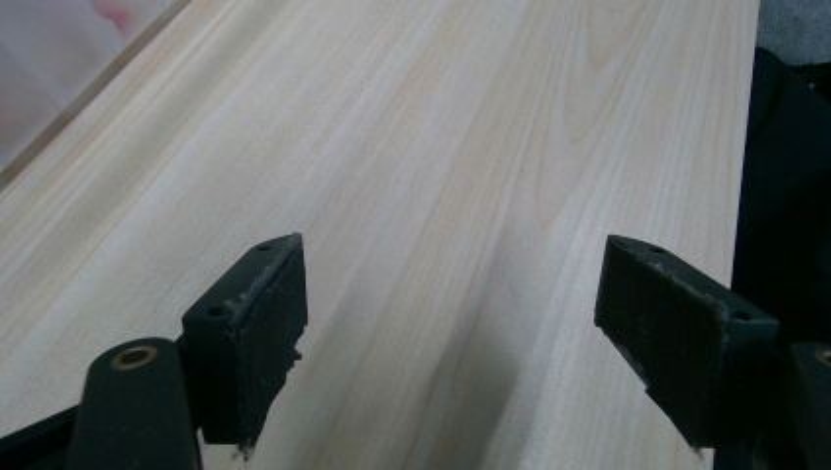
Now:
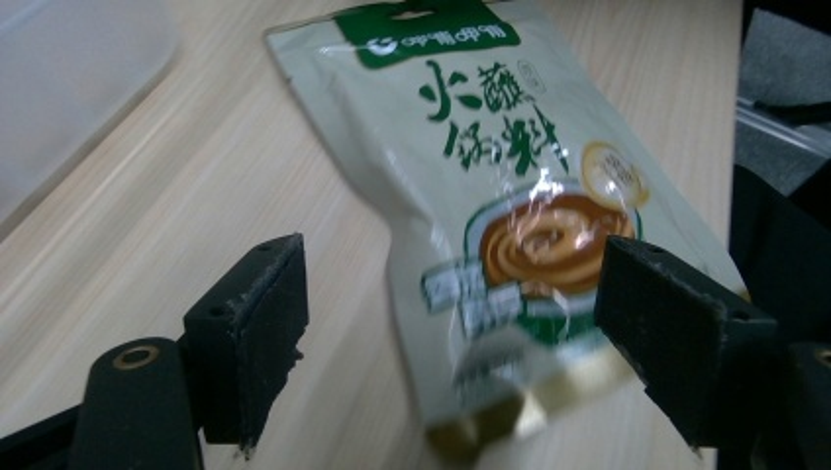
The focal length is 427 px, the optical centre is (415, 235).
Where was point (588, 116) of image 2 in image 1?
out of view
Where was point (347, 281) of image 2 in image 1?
[454, 56]
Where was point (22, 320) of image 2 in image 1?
[209, 60]
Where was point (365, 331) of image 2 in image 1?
[471, 90]
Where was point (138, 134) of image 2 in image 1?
out of view
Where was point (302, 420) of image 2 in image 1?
[429, 140]
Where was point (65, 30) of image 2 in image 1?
out of view
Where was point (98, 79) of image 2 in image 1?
out of view
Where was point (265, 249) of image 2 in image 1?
on the gripper
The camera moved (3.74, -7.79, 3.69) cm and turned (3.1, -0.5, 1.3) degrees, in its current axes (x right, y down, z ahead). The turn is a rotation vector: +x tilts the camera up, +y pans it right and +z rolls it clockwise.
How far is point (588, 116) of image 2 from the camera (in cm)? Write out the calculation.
Match in image 1: out of view, so can't triangulate
Depth ≈ 17.8 cm
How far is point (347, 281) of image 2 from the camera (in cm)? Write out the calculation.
Match in image 1: (454, 56)
Lens distortion: small
Without the rotation = (454, 56) rotated by (-3.1, 0.5, -1.3) degrees = (453, 82)
Disparity in y = 82 - 281 = -199 px
Pixels from centre = 82 - 235 = -153 px
Depth = (focal length * move down - pixels from centre * move ahead) / disparity = (427 * (-7.79) - (-153) * 3.69) / (-199) = (-3326.33 - (-564.57)) / (-199) = -2761.76 / (-199) = 13.9 cm
